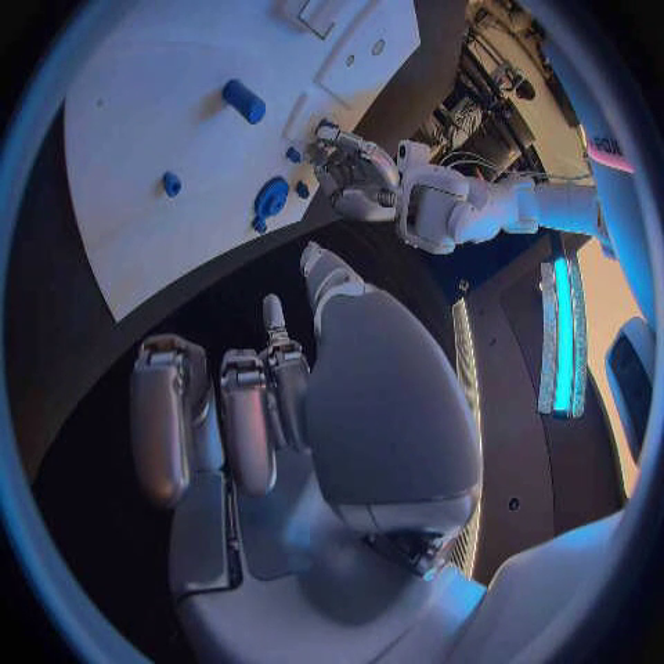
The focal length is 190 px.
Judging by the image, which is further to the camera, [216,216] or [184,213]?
[216,216]

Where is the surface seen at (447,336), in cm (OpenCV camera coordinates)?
(142.2, 5.4, 192.8)

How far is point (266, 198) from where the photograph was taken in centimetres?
23.4

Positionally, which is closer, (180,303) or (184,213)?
(184,213)

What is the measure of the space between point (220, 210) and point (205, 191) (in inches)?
1.66

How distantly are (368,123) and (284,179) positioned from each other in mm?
209

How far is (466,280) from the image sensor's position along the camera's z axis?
2200 mm

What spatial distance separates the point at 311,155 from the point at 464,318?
2.608 m

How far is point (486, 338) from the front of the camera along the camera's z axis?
1.650 m

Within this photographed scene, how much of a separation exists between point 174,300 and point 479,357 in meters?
2.361

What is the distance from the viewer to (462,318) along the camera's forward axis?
82.66 inches

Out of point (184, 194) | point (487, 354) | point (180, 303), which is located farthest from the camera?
point (487, 354)

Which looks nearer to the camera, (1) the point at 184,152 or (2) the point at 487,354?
(1) the point at 184,152

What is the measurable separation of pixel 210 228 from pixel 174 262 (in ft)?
0.186

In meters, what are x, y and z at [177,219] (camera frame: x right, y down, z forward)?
(-0.151, -0.091, 0.141)

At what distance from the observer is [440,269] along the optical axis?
2283 mm

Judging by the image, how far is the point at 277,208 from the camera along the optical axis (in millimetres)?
260

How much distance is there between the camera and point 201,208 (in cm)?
16.0

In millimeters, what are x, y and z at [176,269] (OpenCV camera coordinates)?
(-192, -63, 188)

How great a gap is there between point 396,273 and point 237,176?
1.661m

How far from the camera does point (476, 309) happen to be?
1.985 meters

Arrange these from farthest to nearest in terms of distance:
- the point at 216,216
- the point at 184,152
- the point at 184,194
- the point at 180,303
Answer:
the point at 180,303 → the point at 216,216 → the point at 184,194 → the point at 184,152

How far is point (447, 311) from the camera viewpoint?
2207 millimetres
